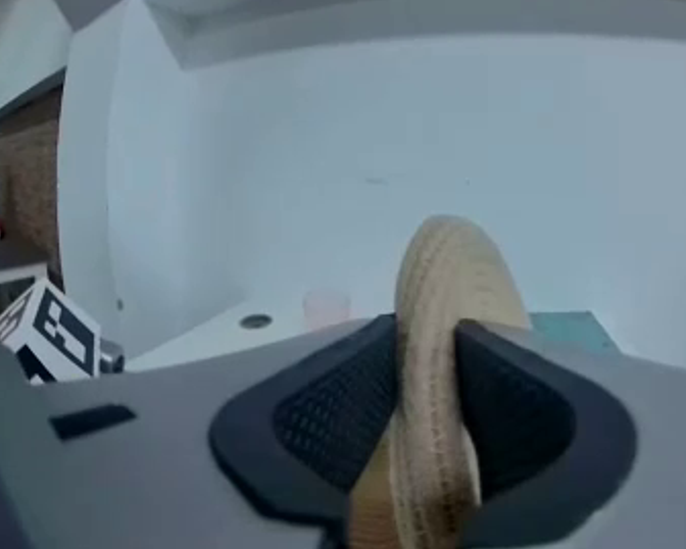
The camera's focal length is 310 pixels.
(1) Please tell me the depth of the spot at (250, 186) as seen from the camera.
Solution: 27.9 inches
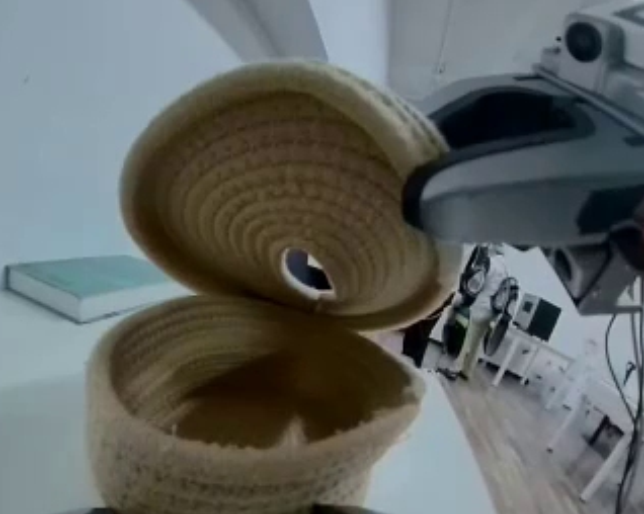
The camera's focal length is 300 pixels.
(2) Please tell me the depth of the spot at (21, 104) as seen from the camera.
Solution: 10.7 inches
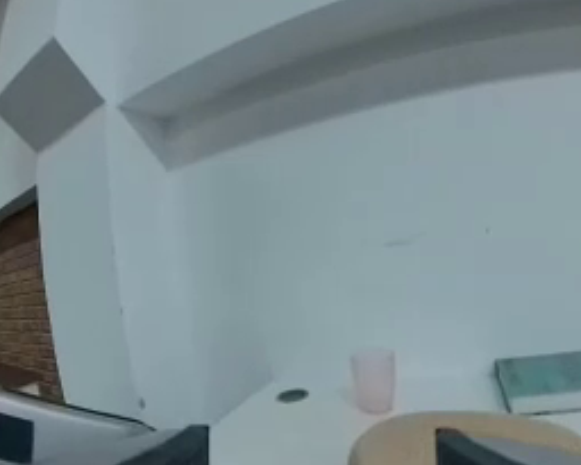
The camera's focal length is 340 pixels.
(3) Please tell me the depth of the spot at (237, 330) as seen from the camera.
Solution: 32.7 inches
